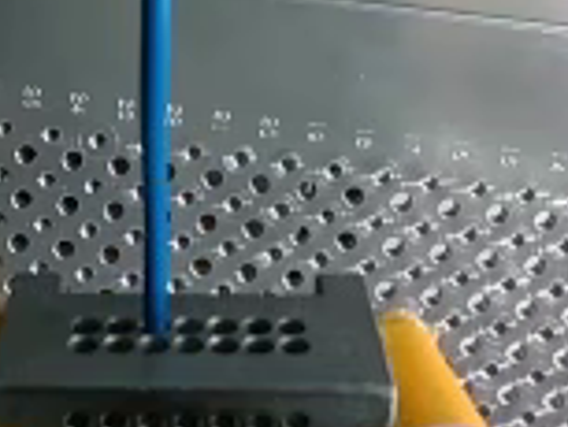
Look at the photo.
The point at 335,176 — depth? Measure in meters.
about 0.47 m

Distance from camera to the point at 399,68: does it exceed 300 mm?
yes

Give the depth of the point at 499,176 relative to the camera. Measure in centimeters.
about 47 cm

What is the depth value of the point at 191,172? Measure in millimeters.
about 468 mm

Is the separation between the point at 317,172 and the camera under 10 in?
no

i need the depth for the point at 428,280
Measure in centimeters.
about 49 cm

